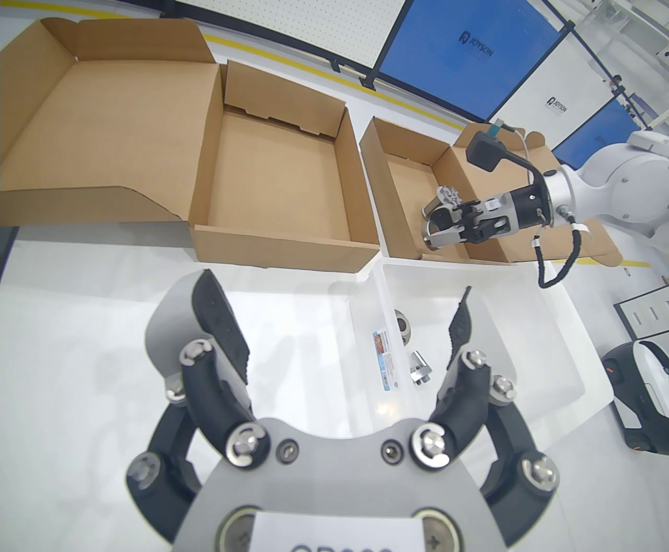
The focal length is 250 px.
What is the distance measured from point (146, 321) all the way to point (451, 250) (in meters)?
0.496

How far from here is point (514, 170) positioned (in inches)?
21.55

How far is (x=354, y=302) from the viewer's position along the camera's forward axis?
326mm

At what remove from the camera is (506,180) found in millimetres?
528

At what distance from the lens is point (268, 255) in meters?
0.296

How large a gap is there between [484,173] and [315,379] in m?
0.543

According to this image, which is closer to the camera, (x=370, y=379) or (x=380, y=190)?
(x=370, y=379)

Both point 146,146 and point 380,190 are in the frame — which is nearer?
point 146,146

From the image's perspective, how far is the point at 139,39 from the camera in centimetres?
31.0

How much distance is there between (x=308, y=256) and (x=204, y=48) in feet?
1.135

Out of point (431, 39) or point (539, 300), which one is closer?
point (539, 300)

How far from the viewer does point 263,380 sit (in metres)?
0.265

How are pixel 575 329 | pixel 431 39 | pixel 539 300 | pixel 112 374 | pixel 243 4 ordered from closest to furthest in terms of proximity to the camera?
pixel 112 374 → pixel 539 300 → pixel 575 329 → pixel 243 4 → pixel 431 39

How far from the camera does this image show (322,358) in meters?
0.299

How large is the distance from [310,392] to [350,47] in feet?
7.319

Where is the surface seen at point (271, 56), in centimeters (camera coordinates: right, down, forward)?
(-39.0, -140.8, 152.1)

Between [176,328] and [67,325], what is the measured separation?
9.35 inches

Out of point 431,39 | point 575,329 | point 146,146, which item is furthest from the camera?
point 431,39

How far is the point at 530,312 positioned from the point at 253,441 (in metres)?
0.465

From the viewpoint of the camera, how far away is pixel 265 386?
263 mm

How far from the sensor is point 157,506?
0.197ft

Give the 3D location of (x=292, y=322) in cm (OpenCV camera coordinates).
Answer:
(-4.8, 5.6, 30.5)

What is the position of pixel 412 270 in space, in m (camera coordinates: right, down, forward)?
(0.100, -0.008, 0.312)
